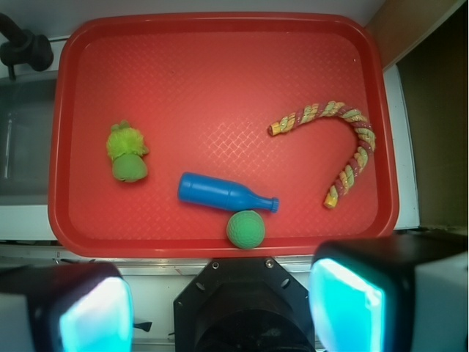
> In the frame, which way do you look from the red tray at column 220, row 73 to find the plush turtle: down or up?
down
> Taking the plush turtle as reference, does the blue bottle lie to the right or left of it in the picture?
right
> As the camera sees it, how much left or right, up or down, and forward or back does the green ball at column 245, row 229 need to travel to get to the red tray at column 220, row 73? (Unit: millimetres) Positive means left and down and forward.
(26, -177, 47)
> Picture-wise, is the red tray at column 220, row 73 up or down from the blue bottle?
up
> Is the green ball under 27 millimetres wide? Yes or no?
no
